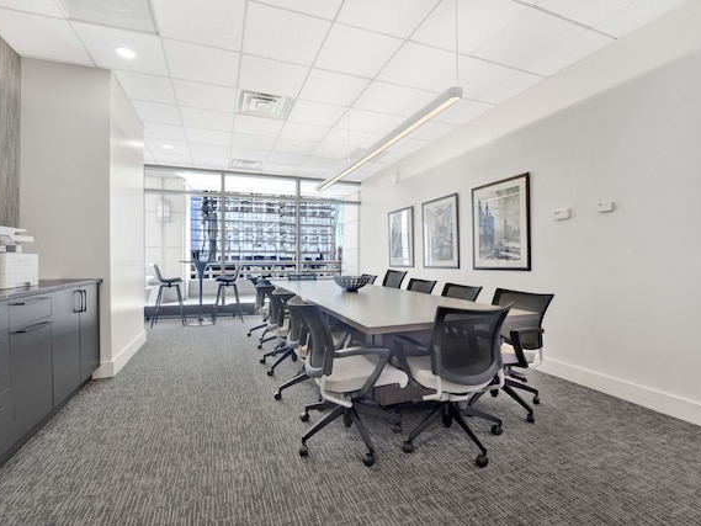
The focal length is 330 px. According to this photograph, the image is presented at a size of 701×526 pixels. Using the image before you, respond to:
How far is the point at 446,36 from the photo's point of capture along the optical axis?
9.01ft

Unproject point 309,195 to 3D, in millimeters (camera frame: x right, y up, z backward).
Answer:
(-909, 1490, -7339)

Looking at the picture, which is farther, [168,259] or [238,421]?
[168,259]

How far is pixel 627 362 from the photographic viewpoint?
2779mm

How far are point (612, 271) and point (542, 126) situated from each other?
1591 mm

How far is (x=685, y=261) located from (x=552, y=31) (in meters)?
2.00

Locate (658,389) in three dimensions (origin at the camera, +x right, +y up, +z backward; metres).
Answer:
(2.31, -0.95, -2.59)

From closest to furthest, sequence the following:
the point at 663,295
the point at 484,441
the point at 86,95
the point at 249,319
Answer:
the point at 484,441
the point at 663,295
the point at 86,95
the point at 249,319

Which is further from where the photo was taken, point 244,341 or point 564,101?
point 244,341

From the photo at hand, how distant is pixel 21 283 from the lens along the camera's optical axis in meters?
2.19

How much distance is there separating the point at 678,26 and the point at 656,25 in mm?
157

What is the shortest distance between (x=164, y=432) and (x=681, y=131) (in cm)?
413

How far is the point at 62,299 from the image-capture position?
2.42 meters

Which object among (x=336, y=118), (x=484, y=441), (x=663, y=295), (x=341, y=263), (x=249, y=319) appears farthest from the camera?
(x=341, y=263)

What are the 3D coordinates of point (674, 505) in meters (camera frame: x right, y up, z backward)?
(1.47, -1.11, -1.57)

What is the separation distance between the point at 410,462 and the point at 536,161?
3.14 m

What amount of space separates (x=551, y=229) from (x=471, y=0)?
7.02 ft

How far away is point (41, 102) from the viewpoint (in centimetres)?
296

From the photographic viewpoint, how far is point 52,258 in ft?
9.85

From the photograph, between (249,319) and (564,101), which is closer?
(564,101)

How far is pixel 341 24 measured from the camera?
8.49 feet

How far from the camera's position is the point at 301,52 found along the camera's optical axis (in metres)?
2.92

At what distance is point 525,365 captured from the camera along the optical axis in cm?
226
